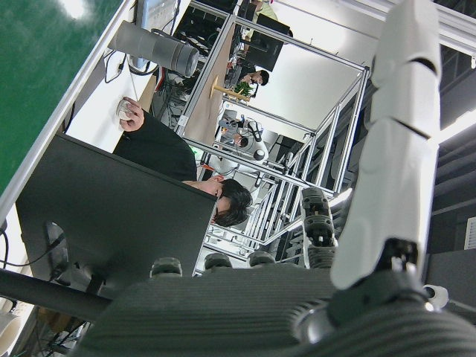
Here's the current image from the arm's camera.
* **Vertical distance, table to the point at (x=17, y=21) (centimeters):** 0.0
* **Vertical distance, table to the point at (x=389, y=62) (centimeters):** 15.8
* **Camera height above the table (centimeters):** 12.7
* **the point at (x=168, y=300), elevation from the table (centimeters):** 12.7
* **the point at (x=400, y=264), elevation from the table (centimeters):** 17.0
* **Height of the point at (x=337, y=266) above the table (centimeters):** 16.2
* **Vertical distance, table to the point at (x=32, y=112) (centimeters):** 0.0
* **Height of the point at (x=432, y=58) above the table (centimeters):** 16.6
